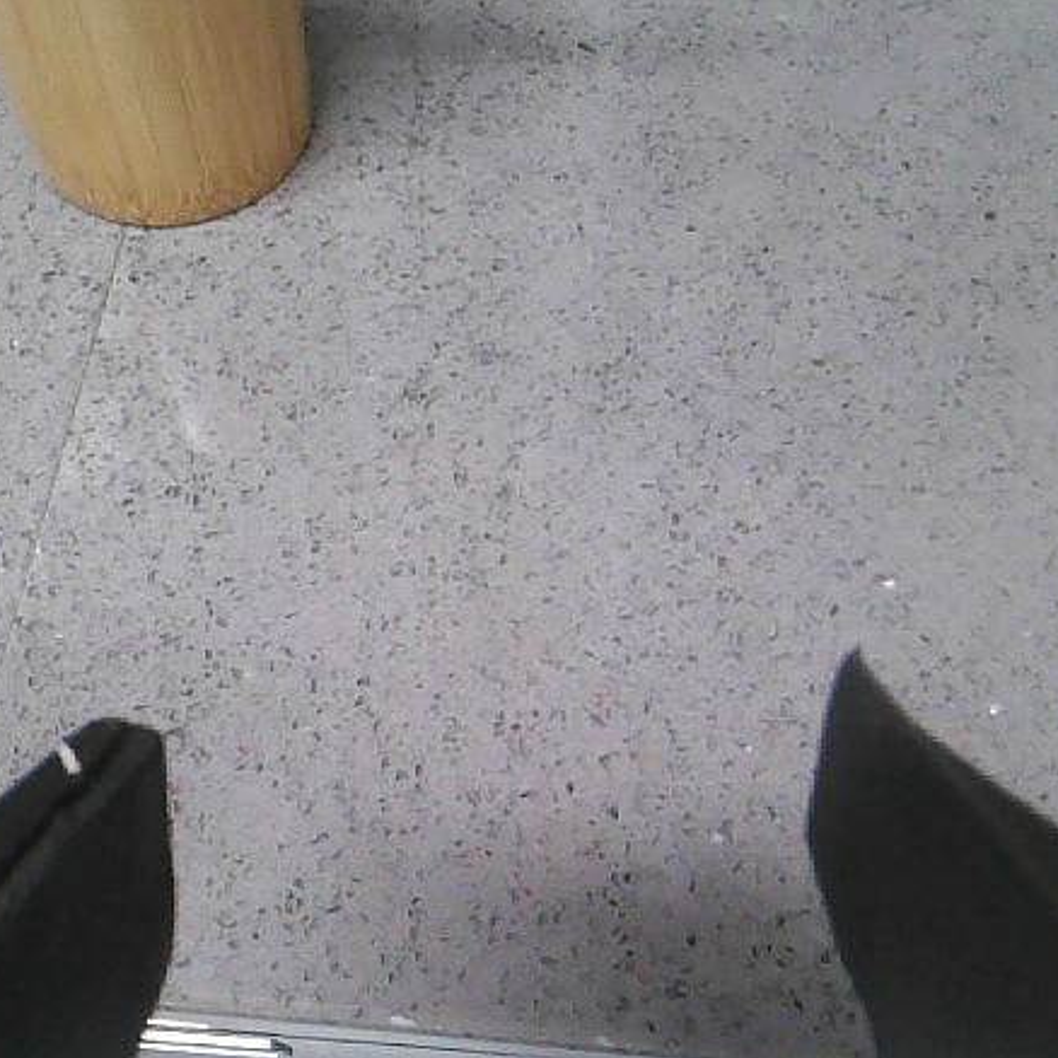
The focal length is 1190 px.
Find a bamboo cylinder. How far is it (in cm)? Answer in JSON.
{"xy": [143, 37], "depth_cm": 27.5}
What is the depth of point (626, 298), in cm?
31.9
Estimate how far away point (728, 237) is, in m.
0.329
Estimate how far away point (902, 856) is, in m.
0.094
